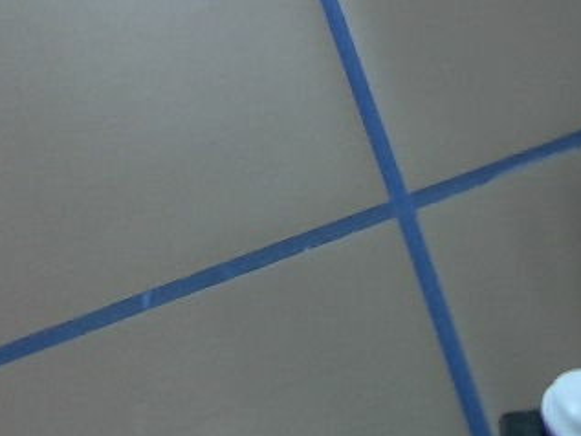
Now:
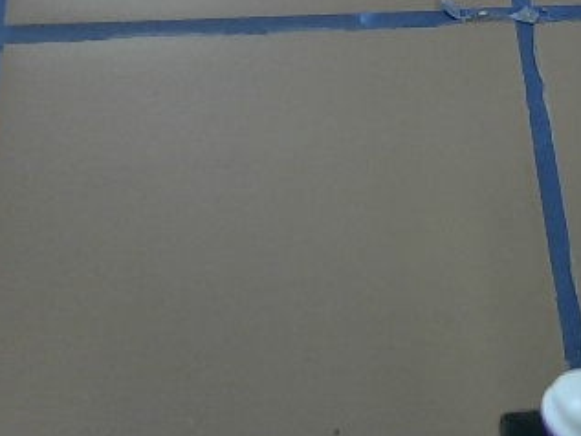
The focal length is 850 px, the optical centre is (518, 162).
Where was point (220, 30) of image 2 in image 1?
[570, 145]
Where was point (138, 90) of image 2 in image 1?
[533, 217]
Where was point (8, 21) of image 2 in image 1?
[409, 189]
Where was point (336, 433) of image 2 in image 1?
out of view
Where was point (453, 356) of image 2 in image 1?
out of view
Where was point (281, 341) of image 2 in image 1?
out of view
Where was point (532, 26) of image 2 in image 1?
out of view
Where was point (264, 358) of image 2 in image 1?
out of view
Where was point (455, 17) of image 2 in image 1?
out of view
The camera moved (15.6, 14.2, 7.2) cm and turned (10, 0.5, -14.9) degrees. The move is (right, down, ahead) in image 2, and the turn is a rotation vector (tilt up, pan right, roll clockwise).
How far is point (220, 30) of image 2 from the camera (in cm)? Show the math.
Same point in image 1: (570, 145)
Lens distortion: small
Corrected for the turn = (570, 145) rotated by (-10, -0.5, 14.9) degrees = (547, 306)
Parallax in x = 547 − 220 = 327 px
Pixels from centre = 547 − 518 = 29 px
Depth = (focal length × move right − pixels from centre × move ahead) / parallax = (850 × 15.6 − 29 × 7.2) / 327 = (13260 − 208.8) / 327 = 13051.2 / 327 = 39.9 cm
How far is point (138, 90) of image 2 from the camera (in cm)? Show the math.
Same point in image 1: (533, 217)
Lens distortion: small
Corrected for the turn = (533, 217) rotated by (-10, -0.5, 14.9) degrees = (491, 369)
Parallax in x = 491 − 138 = 353 px
Pixels from centre = 491 − 518 = -27 px
Depth = (focal length × move right − pixels from centre × move ahead) / parallax = (850 × 15.6 − (-27) × 7.2) / 353 = (13260 − (-194.4)) / 353 = 13454.4 / 353 = 38.1 cm
